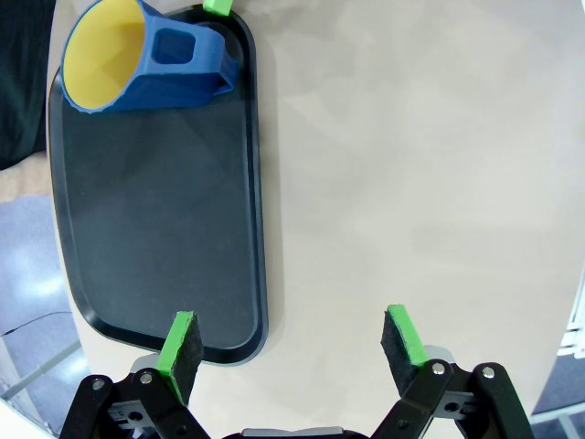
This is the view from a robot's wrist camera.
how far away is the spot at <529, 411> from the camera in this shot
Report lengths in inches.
10.5 in
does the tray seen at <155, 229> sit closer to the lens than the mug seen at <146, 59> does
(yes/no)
no
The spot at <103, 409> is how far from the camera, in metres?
0.081 m
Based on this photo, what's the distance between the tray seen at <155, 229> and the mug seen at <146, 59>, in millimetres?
195 mm
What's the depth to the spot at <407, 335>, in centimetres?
10.6 cm
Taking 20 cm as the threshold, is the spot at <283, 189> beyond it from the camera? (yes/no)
yes
